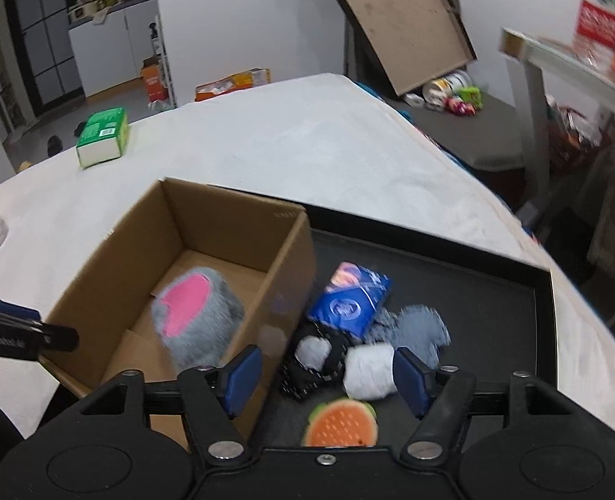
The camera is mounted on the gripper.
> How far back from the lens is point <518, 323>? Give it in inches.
10.3 in
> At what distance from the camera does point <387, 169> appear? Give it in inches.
16.8 in
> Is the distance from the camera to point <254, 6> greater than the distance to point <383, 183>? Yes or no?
yes
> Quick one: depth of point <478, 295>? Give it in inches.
11.3 in
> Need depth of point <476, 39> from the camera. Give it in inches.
28.6 in
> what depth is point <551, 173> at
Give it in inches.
19.5 in
